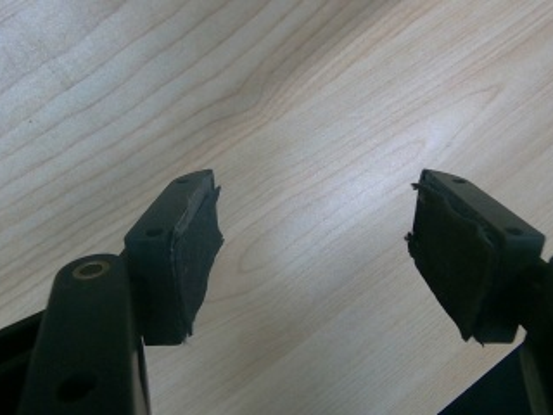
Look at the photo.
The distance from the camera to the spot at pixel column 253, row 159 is 16cm.
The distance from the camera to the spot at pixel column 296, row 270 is 17cm.
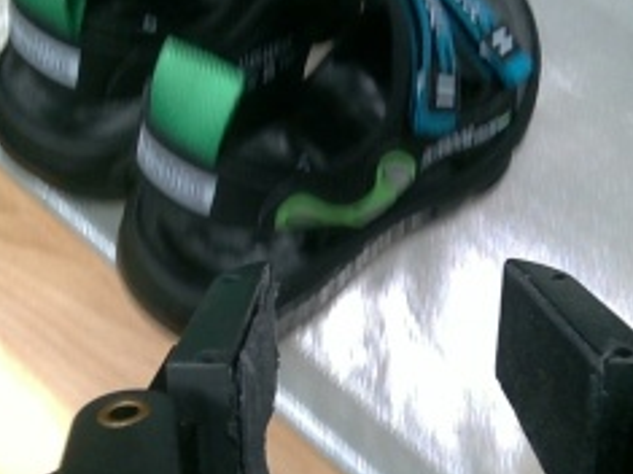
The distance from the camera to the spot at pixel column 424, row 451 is 20cm.
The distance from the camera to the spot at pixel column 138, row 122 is 20cm.
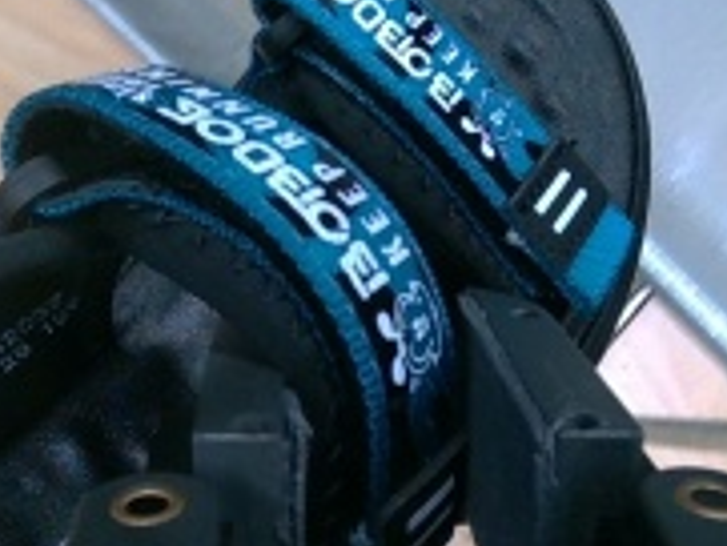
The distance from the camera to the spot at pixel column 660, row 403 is 41cm.
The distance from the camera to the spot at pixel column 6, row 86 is 37cm.
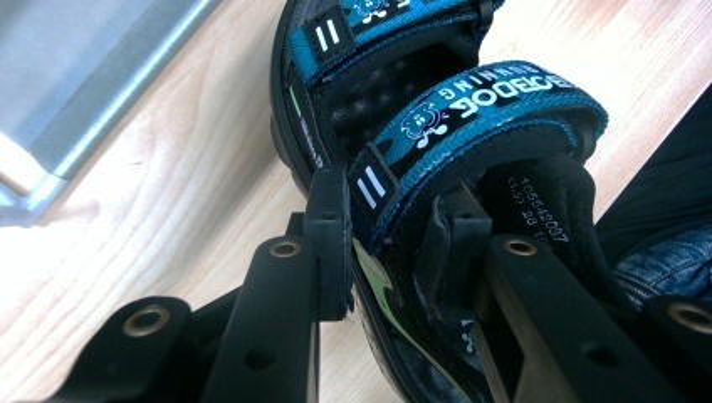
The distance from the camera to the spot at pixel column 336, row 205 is 9cm.
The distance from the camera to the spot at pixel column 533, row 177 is 10cm.
